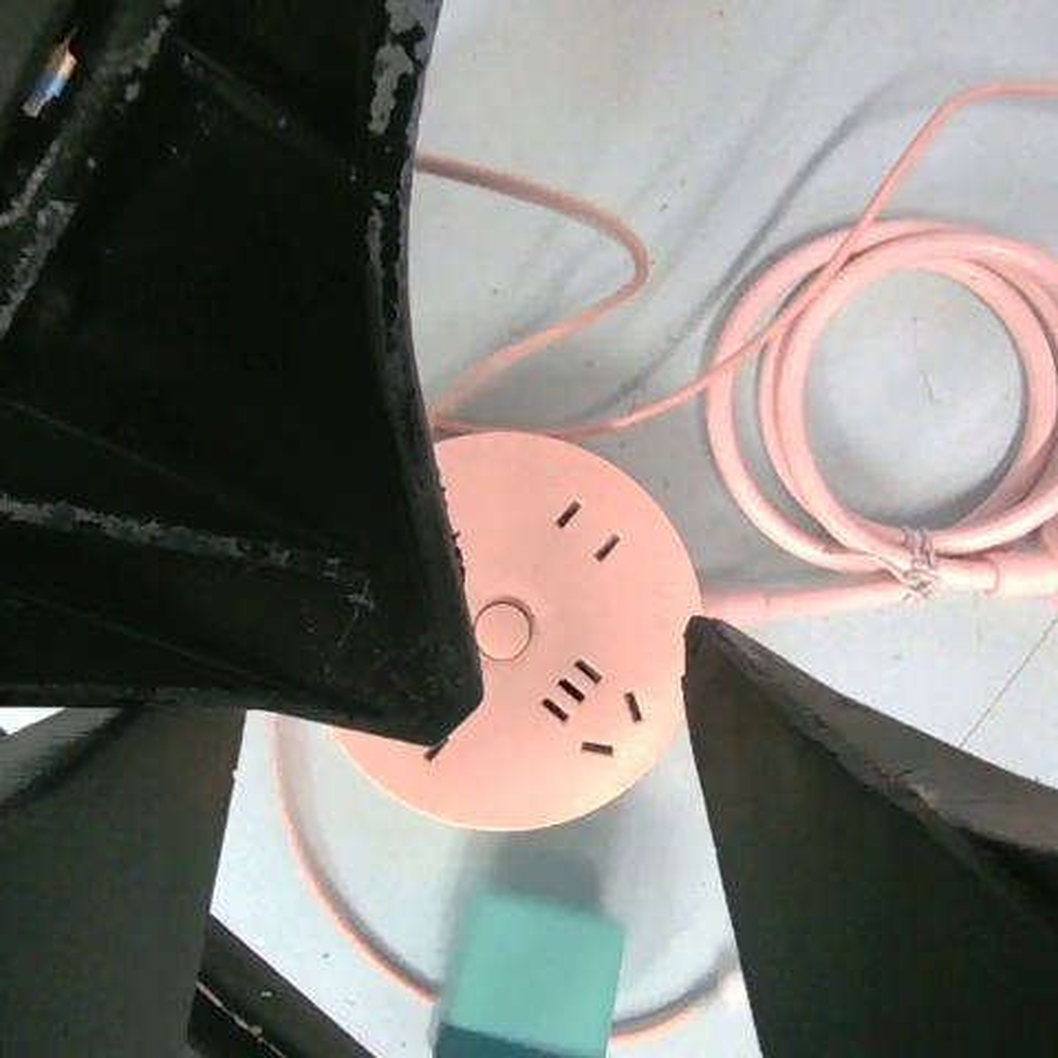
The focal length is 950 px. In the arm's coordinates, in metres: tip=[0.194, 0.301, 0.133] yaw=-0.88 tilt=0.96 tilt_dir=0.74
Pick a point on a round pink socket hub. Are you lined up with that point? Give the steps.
Round pink socket hub: at (571, 549)
Going straight down, the gripper lands at: (463, 641)
Error right in the picture ~ 0.020 m
Error up in the picture ~ 0.020 m
Picture right, in the arm's axes = (cos(yaw), sin(yaw)) = (cos(-0.88), sin(-0.88)) = (0.637, -0.771)
Picture up, in the arm's axes = (-sin(yaw), cos(yaw)) = (0.771, 0.637)
Move = error right * picture right + error up * picture up = 0.020 * (0.637, -0.771) + 0.020 * (0.771, 0.637) = (0.028, -0.003) m
New position = tip + move = (0.194, 0.301) + (0.028, -0.003) = (0.222, 0.298) m
Length of the move = sqrt(0.028**2 + (-0.003)**2) = 0.028 m
Lined up (within 0.02 m)? 0.028 >= 0.02, so no
